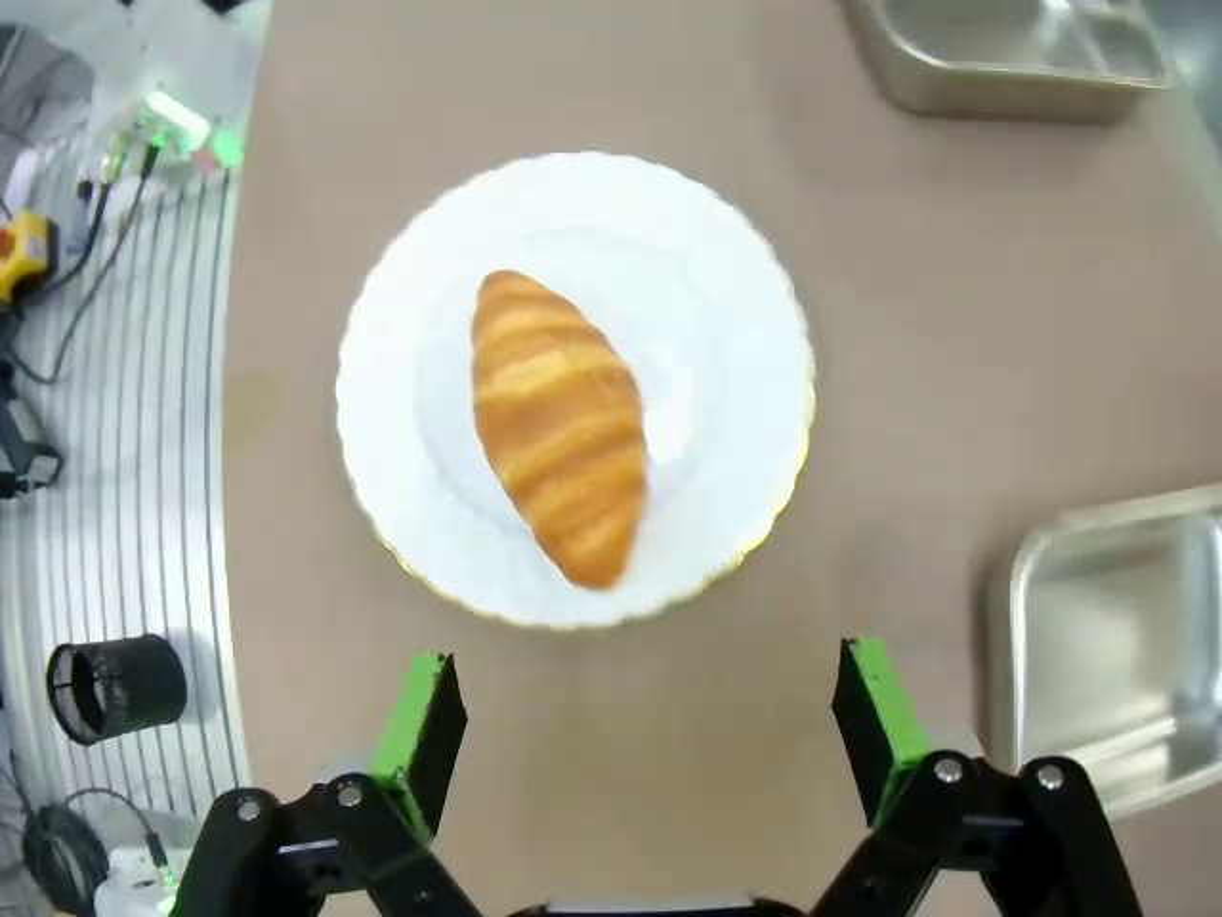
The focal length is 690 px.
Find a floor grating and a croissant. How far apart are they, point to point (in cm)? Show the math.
Floor grating: at (96, 440), depth ≈ 53.1 cm
Croissant: at (558, 449), depth ≈ 27.0 cm
Difference across the image ≈ 47.5 cm
Depth difference = 53.1 − 27.0 = 26.1 cm
Straight-line distance = √(difference across the image² + depth difference²) = √(47.5² + 26.1²) = 54.2 cm
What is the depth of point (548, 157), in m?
0.32
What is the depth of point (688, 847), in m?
0.29
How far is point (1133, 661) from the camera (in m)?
0.26
